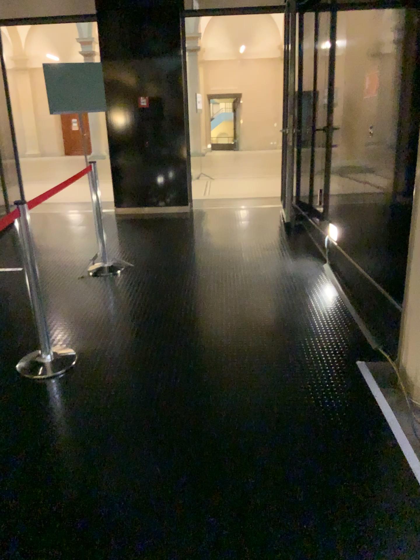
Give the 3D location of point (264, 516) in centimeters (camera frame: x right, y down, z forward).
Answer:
(21, 94, 181)

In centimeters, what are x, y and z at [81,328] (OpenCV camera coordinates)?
(-92, 39, 337)

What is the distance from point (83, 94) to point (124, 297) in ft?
5.81

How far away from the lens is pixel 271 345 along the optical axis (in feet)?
10.0

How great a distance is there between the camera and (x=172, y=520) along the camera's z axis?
180 centimetres

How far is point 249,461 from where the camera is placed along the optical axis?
2088mm

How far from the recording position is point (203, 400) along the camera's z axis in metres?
2.53

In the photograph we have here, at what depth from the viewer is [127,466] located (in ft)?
6.82

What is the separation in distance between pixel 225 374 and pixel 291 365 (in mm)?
401

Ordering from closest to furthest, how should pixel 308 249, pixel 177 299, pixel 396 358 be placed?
pixel 396 358 < pixel 177 299 < pixel 308 249

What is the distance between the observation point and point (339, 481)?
197cm

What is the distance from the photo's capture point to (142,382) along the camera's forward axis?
2699 millimetres

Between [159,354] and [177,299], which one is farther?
[177,299]

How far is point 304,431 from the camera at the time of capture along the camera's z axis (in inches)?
89.1

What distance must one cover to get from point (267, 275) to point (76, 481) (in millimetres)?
2652

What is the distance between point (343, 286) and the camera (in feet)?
12.8

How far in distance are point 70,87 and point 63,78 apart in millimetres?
84

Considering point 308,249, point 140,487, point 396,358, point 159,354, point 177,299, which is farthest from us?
point 308,249

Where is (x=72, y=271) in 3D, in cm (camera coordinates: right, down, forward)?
(-132, -2, 453)

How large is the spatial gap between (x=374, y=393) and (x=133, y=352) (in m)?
1.47

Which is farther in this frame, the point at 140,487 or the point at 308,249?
the point at 308,249

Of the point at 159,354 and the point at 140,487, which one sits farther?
the point at 159,354

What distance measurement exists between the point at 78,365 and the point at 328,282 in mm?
2215
